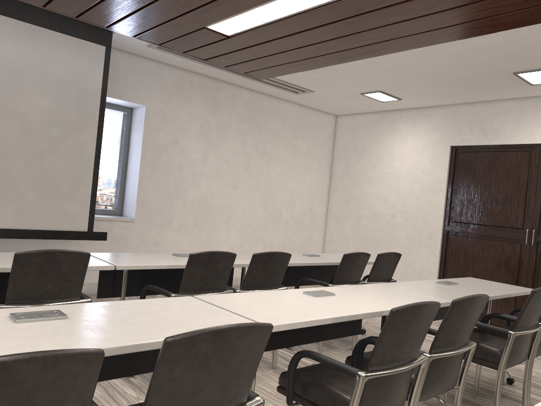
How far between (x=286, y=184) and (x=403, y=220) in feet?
6.22

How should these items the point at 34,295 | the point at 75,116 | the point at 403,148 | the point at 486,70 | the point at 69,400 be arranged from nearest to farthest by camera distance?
the point at 69,400 < the point at 34,295 < the point at 75,116 < the point at 486,70 < the point at 403,148

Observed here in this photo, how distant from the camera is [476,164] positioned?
6.37 metres

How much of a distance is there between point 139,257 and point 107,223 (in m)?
2.37

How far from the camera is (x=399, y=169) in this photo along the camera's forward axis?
23.7 feet

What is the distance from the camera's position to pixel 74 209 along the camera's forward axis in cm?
475

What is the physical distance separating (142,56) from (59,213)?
228 centimetres

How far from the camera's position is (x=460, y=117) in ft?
21.5

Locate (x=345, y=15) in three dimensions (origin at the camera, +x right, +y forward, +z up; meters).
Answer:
(0.46, 2.86, 1.14)

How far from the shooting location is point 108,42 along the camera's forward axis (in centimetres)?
487

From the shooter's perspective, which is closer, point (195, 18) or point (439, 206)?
point (195, 18)

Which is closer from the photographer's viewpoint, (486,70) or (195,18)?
(195,18)

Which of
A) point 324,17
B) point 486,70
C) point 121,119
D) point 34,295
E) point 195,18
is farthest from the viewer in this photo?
point 121,119

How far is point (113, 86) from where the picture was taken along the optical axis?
5580 millimetres

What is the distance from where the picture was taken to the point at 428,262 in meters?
6.74

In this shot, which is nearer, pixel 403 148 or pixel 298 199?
pixel 403 148

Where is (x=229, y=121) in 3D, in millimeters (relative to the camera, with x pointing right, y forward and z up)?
(-595, 6726, 1167)

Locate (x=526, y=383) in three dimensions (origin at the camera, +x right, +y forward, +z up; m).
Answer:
(1.76, 3.22, -1.24)

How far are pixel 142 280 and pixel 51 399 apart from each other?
2.83 m

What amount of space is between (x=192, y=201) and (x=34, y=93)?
250 cm

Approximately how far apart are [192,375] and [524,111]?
5988 millimetres

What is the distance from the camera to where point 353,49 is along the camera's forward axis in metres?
3.44

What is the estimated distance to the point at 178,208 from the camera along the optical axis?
6270 millimetres
